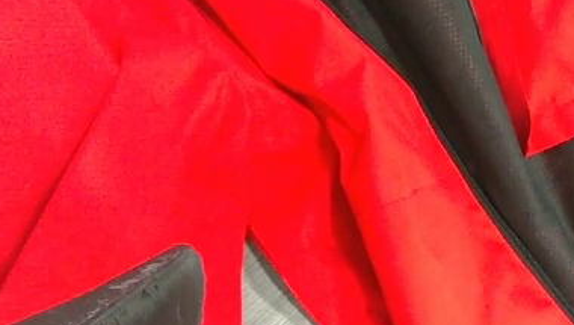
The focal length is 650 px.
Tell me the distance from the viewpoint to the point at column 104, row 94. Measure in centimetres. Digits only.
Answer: 29
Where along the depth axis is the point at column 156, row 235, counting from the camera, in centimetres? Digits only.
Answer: 30
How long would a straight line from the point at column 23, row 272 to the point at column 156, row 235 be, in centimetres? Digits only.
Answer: 5
